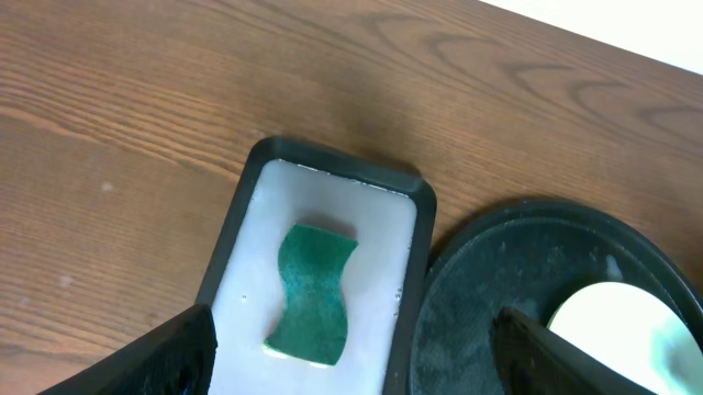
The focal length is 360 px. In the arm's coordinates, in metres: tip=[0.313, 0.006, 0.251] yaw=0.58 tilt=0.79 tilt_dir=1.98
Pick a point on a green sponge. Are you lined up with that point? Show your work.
Green sponge: at (309, 336)
Where the gripper would land if lowered vertically: (305, 318)
Offset right in the picture ≈ 0.004 m
Offset up in the picture ≈ -0.014 m
Picture right, in the arm's axes = (cos(yaw), sin(yaw)) = (cos(0.58), sin(0.58)) = (0.836, 0.548)
Picture up, in the arm's axes = (-sin(yaw), cos(yaw)) = (-0.548, 0.836)
Move = offset right · picture right + offset up · picture up = 0.004 · (0.836, 0.548) + (-0.014) · (-0.548, 0.836) = (0.011, -0.010) m
Target = tip + move = (0.313, 0.006) + (0.011, -0.010) = (0.324, -0.004) m
Length of the move = √(0.011² + (-0.010)²) = 0.015 m
Lined up (within 0.02 m)? 0.015 < 0.02, so yes
